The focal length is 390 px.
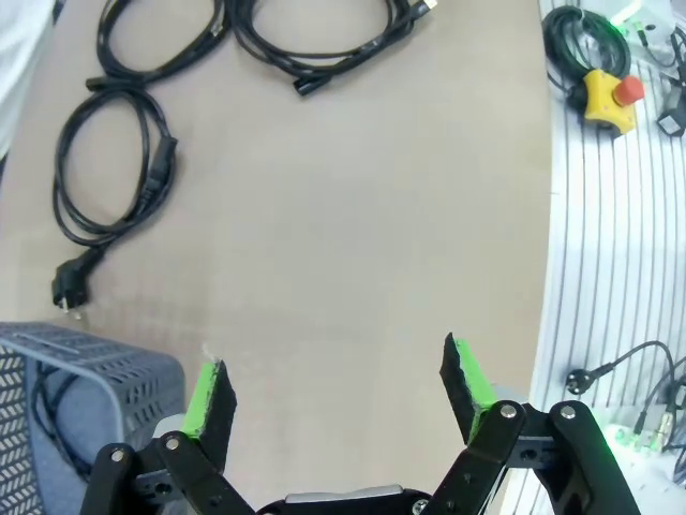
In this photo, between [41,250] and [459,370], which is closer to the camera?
[459,370]

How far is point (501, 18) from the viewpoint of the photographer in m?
0.34

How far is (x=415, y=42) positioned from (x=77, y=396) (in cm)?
48.7

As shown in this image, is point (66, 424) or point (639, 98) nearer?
point (66, 424)

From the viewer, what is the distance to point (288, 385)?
0.32 m

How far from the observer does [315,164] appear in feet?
1.07

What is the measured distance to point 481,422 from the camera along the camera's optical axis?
3.60 inches

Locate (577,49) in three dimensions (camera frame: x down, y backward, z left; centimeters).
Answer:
(-33.5, -46.9, -36.6)

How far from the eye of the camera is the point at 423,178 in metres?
0.33

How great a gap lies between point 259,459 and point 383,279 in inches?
7.63

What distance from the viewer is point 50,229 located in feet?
1.06

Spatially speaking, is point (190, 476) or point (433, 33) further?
point (433, 33)

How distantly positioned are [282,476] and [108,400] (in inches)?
7.15

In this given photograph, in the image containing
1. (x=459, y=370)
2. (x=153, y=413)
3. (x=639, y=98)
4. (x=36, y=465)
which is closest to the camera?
(x=459, y=370)

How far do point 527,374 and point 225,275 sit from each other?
0.925 ft

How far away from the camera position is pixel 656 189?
0.48m

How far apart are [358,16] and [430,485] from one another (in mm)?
455

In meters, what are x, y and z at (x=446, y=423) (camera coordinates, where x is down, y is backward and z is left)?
(0.140, -0.314, -0.089)

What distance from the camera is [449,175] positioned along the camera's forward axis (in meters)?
0.33

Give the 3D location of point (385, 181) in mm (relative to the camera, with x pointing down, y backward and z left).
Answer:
(-69, -326, -35)

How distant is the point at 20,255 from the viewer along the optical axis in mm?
320

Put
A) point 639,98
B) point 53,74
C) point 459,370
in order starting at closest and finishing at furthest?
1. point 459,370
2. point 53,74
3. point 639,98

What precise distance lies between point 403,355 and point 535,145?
0.762ft
